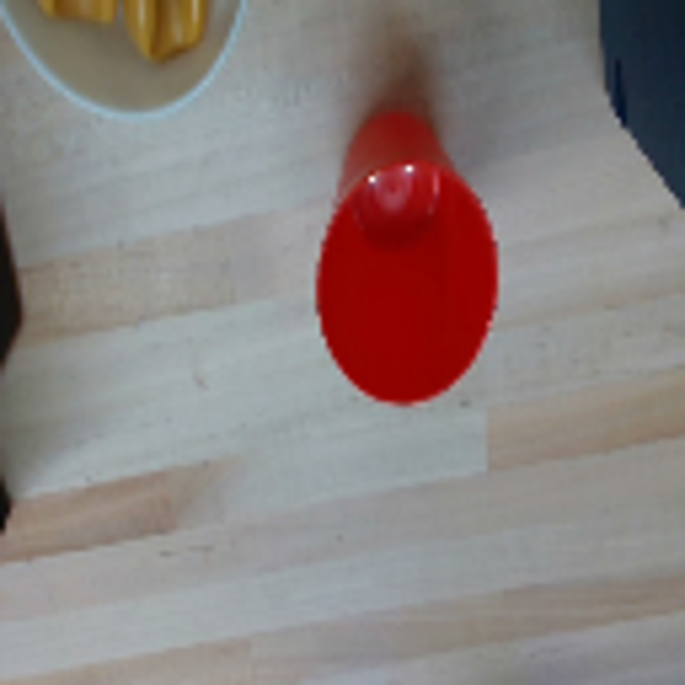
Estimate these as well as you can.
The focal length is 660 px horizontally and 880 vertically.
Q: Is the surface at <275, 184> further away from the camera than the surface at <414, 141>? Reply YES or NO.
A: YES
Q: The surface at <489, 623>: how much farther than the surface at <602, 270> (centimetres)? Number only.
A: 9.6
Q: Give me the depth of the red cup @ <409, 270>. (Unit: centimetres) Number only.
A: 33.9
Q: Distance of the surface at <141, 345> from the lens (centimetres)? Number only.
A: 37.5
